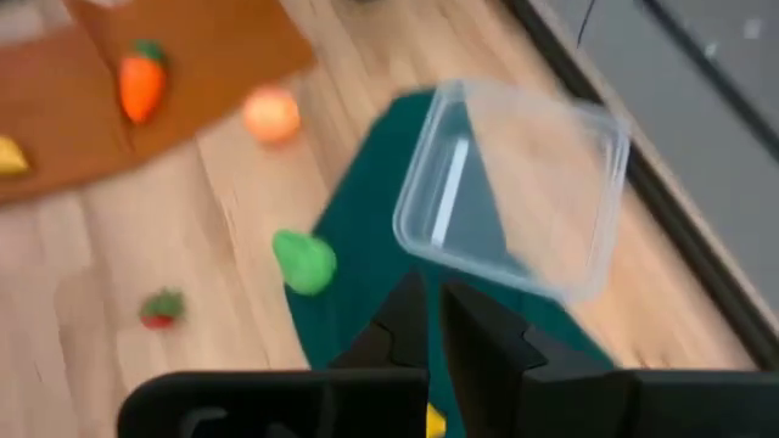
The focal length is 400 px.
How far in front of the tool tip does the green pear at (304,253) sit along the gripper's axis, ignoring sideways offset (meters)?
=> 0.215 meters
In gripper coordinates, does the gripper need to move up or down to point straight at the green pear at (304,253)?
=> down
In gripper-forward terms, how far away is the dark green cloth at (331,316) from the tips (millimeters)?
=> 211 millimeters
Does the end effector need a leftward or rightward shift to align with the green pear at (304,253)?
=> left
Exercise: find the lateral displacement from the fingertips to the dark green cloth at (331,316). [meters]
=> left: 0.061 meters
